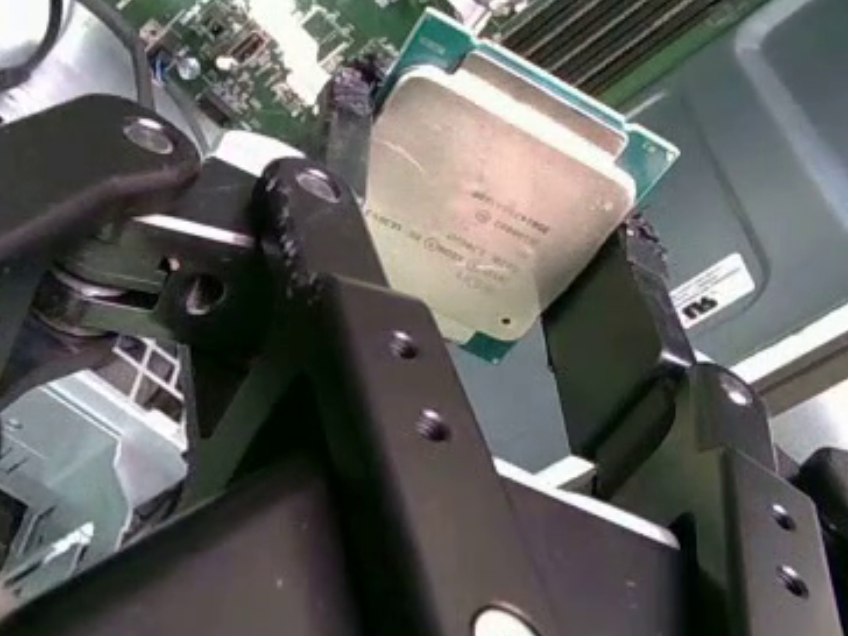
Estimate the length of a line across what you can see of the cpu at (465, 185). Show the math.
Actual size ≈ 4.2 cm
Endpoints: (370, 129), (591, 259)
Apparent size = √((591 - 370)² + (259 - 129)²) = 256 px
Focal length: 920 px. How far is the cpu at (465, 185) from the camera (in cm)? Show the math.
Distance from the camera = focal length · actual size / apparent size = 920 · 4.2 / 256 = 15.1 cm
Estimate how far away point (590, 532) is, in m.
0.09
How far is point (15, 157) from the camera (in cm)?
9.0
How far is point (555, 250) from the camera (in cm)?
15.0
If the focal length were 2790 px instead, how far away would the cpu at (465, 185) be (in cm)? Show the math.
Distance from the camera = focal length · actual size / apparent size = 2790 · 4.2 / 256 = 45.8 cm
